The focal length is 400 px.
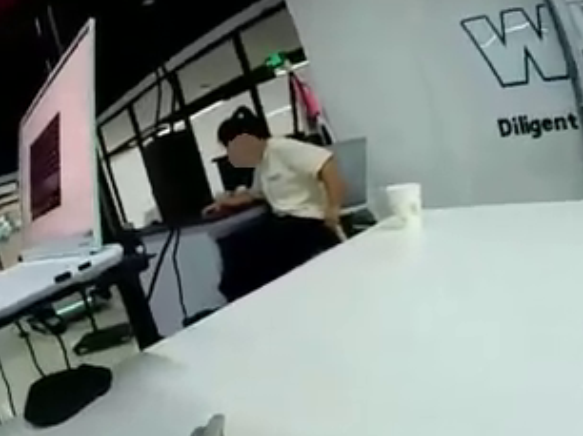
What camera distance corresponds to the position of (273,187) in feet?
6.912

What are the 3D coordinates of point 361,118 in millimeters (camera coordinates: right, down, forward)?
(473, -653, 2575)

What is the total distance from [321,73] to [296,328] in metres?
2.480

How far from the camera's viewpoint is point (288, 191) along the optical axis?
80.85 inches

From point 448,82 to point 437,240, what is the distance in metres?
2.010

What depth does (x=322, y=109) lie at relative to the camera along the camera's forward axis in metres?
2.679

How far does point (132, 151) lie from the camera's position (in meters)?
4.857

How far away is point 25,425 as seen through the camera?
0.277 m

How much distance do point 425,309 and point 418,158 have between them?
224.1 centimetres

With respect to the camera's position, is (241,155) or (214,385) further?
(241,155)

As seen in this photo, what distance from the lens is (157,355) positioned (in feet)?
1.329

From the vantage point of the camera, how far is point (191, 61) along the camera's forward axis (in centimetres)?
415.8

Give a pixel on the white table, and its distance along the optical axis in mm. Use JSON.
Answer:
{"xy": [475, 389], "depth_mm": 232}

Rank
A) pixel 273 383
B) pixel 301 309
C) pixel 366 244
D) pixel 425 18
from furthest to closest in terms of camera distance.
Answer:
pixel 425 18 > pixel 366 244 > pixel 301 309 > pixel 273 383

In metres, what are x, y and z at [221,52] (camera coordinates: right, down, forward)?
(-0.632, -1.766, 3.956)

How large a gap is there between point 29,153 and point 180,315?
6.031ft

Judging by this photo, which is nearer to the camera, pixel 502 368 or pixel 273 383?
pixel 502 368

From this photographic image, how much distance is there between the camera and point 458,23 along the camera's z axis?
2.147m
